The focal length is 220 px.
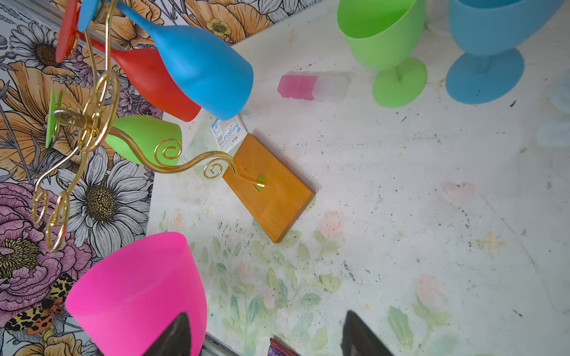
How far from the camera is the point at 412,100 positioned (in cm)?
36.8

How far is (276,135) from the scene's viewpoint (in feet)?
1.636

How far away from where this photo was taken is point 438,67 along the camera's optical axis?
0.358 meters

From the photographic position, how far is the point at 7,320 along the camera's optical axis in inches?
18.59

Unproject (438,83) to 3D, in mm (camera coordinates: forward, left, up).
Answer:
(354, -219, 125)

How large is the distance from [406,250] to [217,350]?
1.490ft

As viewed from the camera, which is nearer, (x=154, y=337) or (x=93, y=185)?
(x=154, y=337)

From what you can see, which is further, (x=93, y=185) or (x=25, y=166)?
(x=93, y=185)

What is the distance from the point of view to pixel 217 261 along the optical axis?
53.4 centimetres

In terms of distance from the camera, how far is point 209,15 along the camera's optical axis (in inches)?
22.76

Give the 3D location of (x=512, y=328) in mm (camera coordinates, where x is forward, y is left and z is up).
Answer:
(269, -259, -161)

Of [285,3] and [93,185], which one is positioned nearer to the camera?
[285,3]

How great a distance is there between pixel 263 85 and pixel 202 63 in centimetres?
30.0

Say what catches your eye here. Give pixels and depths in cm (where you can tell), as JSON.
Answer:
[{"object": "red glass", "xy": [152, 81]}, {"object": "blue goblet", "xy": [500, 26], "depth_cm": 21.1}, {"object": "green goblet", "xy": [385, 30]}]

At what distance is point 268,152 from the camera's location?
0.478m

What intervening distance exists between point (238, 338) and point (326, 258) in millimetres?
267

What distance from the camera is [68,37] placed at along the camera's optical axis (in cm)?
24.3

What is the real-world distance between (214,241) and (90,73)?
24.34 inches
